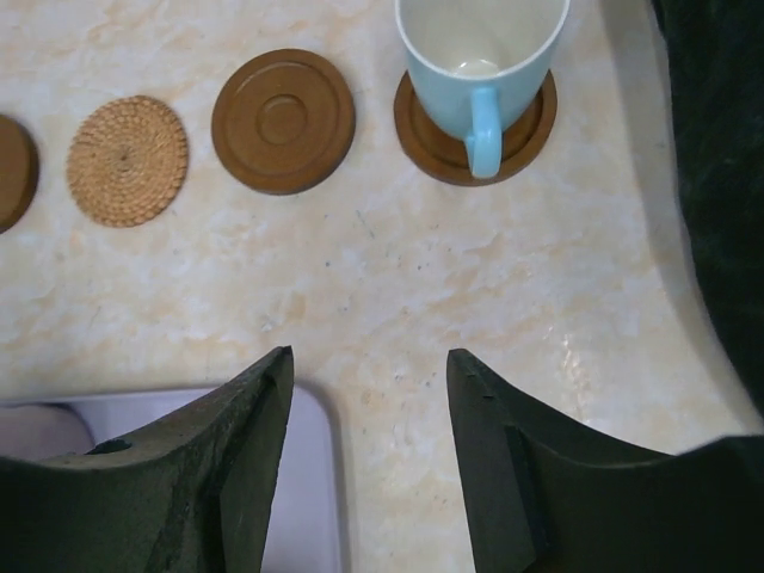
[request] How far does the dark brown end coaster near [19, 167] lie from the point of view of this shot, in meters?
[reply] 0.378 m
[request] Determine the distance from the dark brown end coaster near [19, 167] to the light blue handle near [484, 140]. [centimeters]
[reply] 38.1 cm
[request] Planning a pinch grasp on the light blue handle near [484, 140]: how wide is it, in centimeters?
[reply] 1.5 cm
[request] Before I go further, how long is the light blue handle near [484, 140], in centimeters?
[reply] 4.3 cm
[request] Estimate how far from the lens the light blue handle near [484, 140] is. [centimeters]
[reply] 21.9 cm
